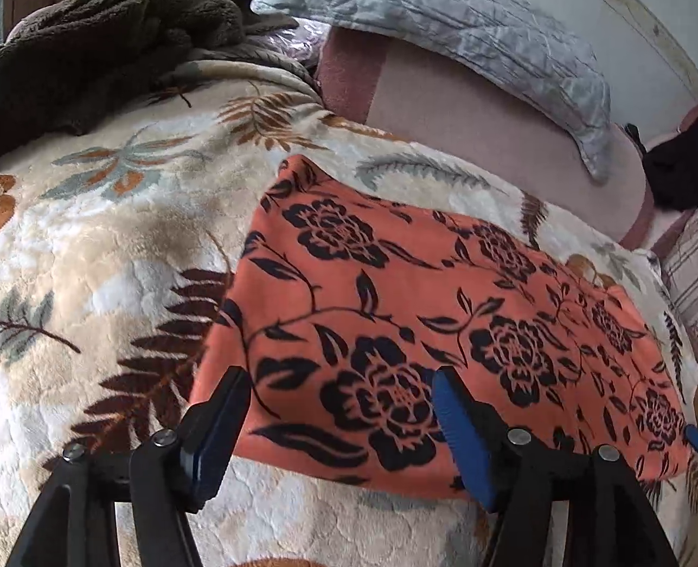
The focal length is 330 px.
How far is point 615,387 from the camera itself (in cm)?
22.0

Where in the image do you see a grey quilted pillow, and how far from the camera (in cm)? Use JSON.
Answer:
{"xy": [460, 32], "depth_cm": 33.7}

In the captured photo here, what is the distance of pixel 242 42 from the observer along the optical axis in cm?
41.7

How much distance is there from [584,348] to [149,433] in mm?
330

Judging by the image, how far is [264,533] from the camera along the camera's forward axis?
124 millimetres

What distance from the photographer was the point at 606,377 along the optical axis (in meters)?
0.225

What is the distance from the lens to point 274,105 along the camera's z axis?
0.379 metres

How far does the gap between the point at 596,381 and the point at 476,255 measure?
6.22 inches

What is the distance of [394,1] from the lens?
32.1 cm

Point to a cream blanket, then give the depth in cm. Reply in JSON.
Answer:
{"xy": [69, 259], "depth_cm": 16.3}

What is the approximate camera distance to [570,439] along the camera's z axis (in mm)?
164

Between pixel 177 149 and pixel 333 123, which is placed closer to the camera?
pixel 177 149

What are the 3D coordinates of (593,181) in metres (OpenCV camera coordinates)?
(0.467, -0.194, 0.487)

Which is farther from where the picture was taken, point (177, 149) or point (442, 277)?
point (177, 149)

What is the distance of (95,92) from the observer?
257mm

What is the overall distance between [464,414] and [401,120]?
1.638 feet

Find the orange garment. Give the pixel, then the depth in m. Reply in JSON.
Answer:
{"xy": [427, 324], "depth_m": 0.202}

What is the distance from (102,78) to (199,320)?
1.146 ft

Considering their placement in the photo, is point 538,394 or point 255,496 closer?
point 255,496

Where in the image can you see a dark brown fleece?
(69, 64)

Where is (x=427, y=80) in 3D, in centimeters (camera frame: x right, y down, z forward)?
(12.4, -31.4, 43.6)
